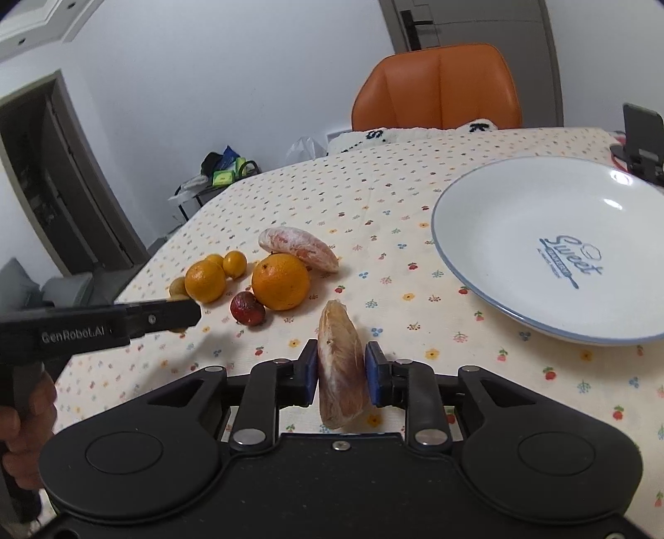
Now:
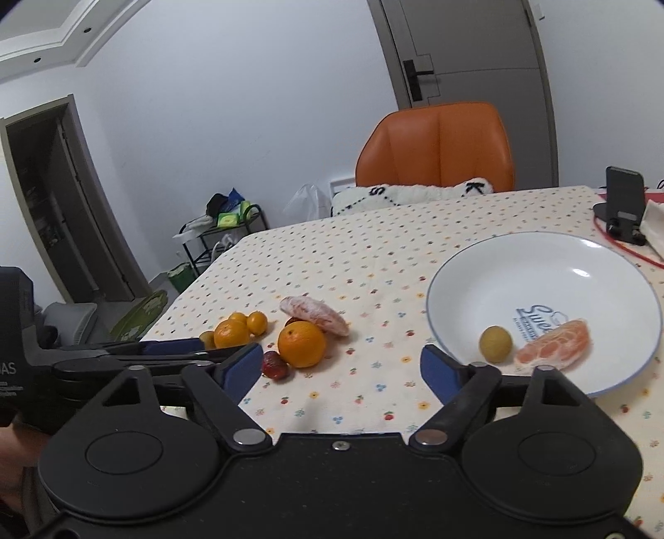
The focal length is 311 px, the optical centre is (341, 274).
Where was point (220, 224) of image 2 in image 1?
[216, 182]
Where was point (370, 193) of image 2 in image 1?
[367, 137]
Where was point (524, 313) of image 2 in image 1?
[549, 244]
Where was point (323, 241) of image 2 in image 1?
[313, 179]
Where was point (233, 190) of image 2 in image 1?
[228, 147]
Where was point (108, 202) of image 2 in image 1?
[102, 172]
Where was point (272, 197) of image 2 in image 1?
[268, 152]
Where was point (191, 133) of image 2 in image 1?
[182, 94]
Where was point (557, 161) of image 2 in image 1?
[563, 115]
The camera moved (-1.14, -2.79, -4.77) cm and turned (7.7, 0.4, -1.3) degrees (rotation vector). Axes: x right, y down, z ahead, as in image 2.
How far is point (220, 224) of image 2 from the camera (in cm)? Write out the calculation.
Match in image 1: (216, 182)
Lens distortion: too large to triangulate
Estimated depth ≈ 185.3 cm
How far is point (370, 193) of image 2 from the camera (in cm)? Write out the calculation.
Match in image 1: (367, 137)
Lens distortion: too large to triangulate
Estimated depth ≈ 83.6 cm
